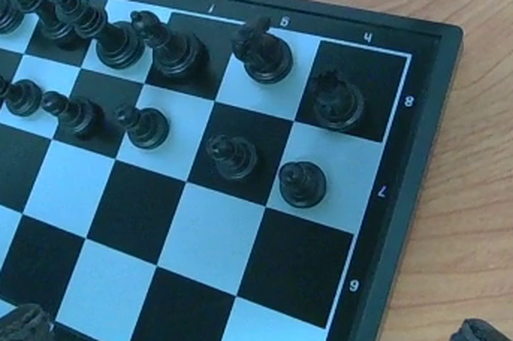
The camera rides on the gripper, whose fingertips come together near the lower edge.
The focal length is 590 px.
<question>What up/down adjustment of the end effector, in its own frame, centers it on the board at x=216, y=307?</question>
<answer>0.069 metres down</answer>
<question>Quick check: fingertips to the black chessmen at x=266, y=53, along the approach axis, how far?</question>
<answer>0.122 metres</answer>
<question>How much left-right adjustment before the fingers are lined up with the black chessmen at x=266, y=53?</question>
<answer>0.003 metres right</answer>
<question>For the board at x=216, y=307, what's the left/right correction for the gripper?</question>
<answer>0.013 metres left</answer>
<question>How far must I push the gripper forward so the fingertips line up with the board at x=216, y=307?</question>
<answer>0.079 metres</answer>
